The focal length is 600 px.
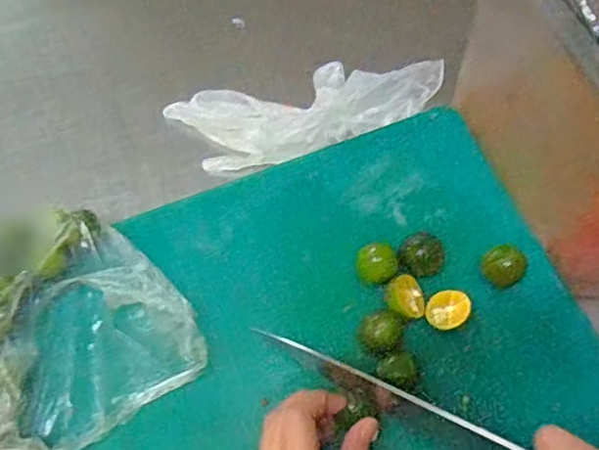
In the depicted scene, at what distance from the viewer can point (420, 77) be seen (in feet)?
1.493

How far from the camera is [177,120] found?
0.473 m

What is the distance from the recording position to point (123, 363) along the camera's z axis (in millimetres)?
375

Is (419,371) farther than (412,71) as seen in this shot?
No

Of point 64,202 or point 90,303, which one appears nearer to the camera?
point 90,303

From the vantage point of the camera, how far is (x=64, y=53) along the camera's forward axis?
509 millimetres

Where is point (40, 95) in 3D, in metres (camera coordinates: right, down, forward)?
(-0.212, -0.106, 0.490)

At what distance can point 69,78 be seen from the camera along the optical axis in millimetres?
500

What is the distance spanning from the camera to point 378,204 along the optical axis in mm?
420

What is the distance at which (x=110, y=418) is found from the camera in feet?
1.170

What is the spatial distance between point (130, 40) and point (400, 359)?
1.158ft

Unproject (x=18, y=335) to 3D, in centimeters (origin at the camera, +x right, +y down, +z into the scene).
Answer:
(-17.2, 6.7, 36.7)

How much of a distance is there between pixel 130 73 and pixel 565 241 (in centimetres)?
36.3

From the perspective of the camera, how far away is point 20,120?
18.84 inches

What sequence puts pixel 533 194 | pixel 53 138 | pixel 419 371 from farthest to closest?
1. pixel 53 138
2. pixel 533 194
3. pixel 419 371

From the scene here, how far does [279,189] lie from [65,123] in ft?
0.620

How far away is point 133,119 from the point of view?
1.589ft

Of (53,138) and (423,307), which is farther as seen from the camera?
(53,138)

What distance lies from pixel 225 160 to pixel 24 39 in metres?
0.216

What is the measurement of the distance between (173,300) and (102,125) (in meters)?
0.188

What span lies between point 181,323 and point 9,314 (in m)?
0.103

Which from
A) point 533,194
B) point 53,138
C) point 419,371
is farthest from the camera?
point 53,138

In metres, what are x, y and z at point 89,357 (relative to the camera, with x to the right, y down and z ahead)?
(-0.131, 0.082, 0.373)
